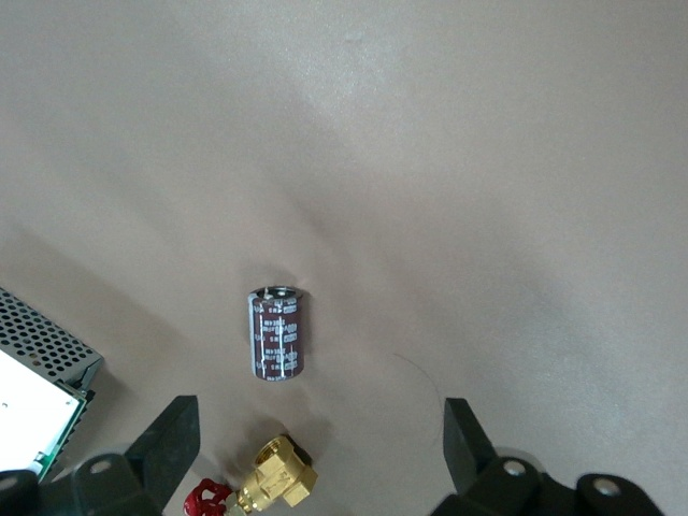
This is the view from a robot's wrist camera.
The physical width of the dark capacitor comes out to 0.028 metres.
The maximum extent of the dark capacitor is roughly 0.052 metres.
The distance between the camera and the dark capacitor comes out to 0.221 metres.
